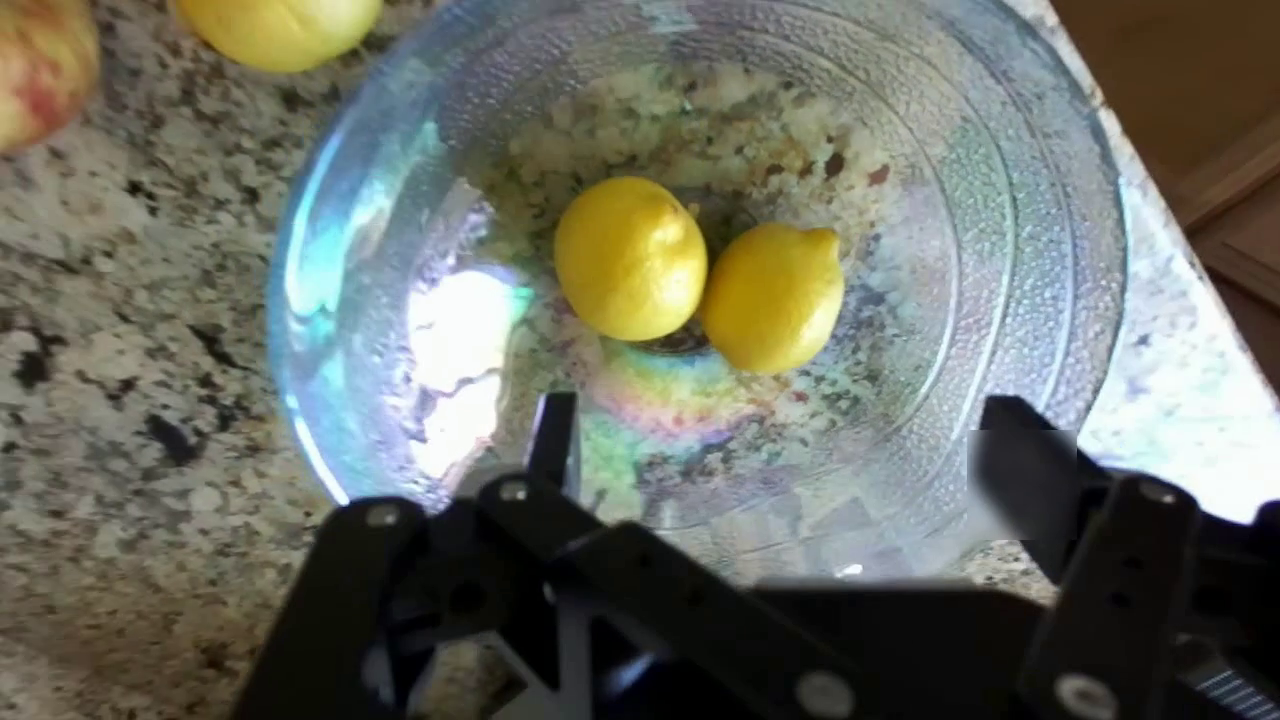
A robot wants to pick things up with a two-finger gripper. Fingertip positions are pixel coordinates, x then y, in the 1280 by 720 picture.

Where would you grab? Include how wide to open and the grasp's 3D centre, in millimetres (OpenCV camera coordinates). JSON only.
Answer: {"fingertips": [[533, 261], [727, 238]], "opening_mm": 81, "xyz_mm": [-6, -47, 304]}

